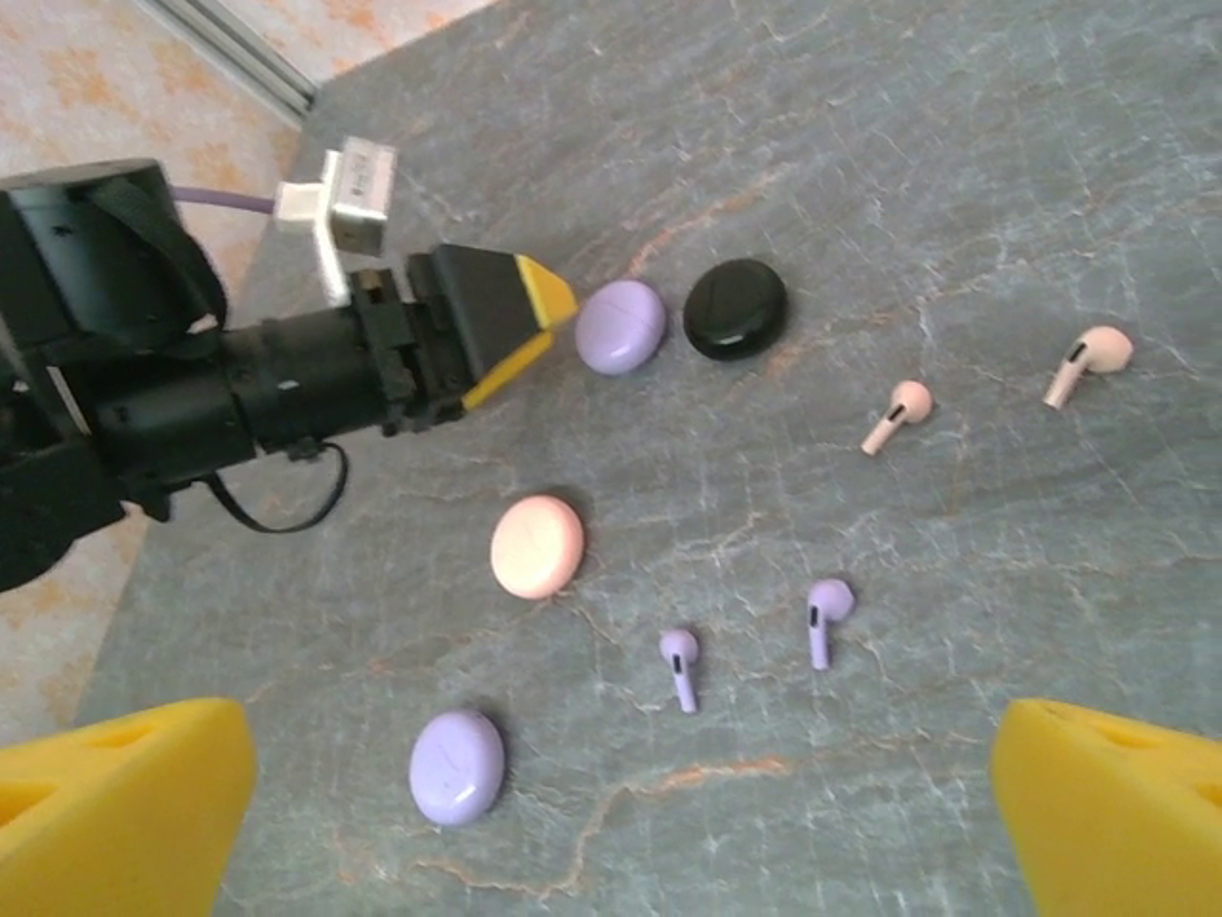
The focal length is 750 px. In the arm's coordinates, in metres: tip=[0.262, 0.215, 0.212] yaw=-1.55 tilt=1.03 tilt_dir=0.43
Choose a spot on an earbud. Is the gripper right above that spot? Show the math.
Earbud: pixel (1100, 352)
Where the gripper would land: (962, 779)
Offset right in the picture ≈ 0.073 m
Offset up in the picture ≈ 0.131 m
Picture right, in the arm's axes = (cos(yaw), sin(yaw)) = (cos(-1.55), sin(-1.55)) = (0.021, -1.000)
Picture up, in the arm's axes = (-sin(yaw), cos(yaw)) = (1.000, 0.021)
Move = offset right * picture right + offset up * picture up = 0.073 * (0.021, -1.000) + 0.131 * (1.000, 0.021) = (0.133, -0.070) m
New position = tip + move = (0.262, 0.215) + (0.133, -0.070) = (0.395, 0.145) m
Length of the move = sqrt(0.133^2 + (-0.070)^2) = 0.150 m
Lined up (within 0.02 m)? 0.150 >= 0.02, so no
